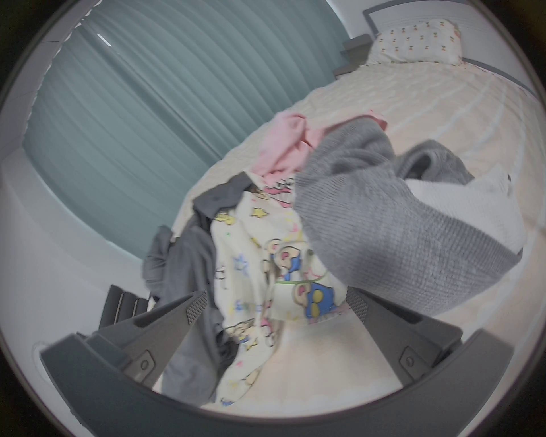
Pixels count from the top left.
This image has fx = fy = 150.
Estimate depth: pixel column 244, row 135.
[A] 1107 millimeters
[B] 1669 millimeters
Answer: A
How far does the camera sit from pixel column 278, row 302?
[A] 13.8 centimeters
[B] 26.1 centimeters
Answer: A
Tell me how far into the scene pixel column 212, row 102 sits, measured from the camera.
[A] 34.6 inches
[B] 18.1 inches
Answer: A
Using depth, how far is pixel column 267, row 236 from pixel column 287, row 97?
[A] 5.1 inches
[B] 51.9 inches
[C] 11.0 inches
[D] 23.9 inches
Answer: B
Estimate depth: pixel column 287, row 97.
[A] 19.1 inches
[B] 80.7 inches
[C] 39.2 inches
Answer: C
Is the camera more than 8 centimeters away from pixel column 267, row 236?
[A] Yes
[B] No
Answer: A
